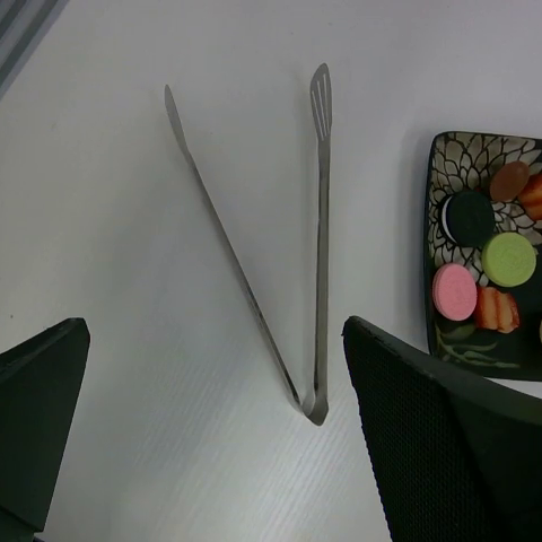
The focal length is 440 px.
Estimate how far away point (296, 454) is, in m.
0.340
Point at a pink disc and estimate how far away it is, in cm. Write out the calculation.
Pixel: (453, 287)
Edges: (454, 263), (454, 320)
Size in pixels = 320 - 263 = 57 px
True size ~ 4.4 cm
Distance from the camera = focal length * true size / size in pixels = 440 * 4.4 / 57 = 34.0 cm
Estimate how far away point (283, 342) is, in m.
0.346
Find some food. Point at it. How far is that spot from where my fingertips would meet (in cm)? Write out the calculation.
Where the fingertips would meet: pixel (211, 328), depth ~ 14.9 cm
Food: pixel (495, 311), depth ~ 34.7 cm
Ahead = object depth - fingertip depth = 34.7 - 14.9 = 19.8 cm
Right of the fingertips ~ 22.7 cm
Down from the fingertips ~ 1.2 cm
Distance = sqrt(ahead**2 + right**2 + down**2) = sqrt(19.8**2 + 22.7**2 + 1.2**2) = 30.1 cm
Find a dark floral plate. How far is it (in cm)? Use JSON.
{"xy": [465, 158], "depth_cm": 35.1}
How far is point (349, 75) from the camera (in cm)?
37.3
